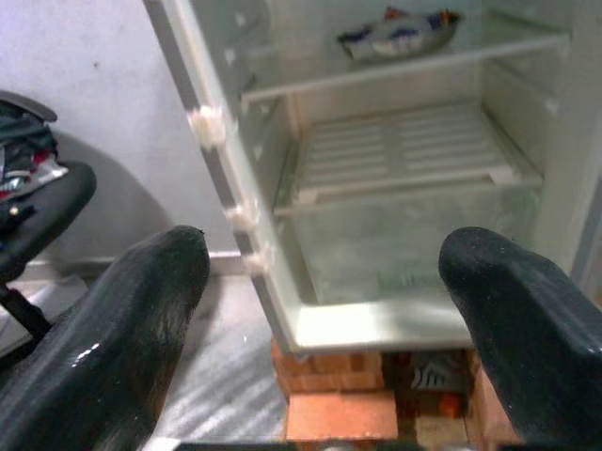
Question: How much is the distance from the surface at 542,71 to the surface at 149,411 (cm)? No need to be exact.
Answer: 57

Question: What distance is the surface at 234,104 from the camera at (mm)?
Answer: 466

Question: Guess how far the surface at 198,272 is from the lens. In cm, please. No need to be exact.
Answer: 10

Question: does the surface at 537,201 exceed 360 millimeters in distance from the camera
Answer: yep

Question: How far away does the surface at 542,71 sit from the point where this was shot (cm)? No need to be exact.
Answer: 47

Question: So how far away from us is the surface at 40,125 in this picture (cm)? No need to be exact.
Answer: 86

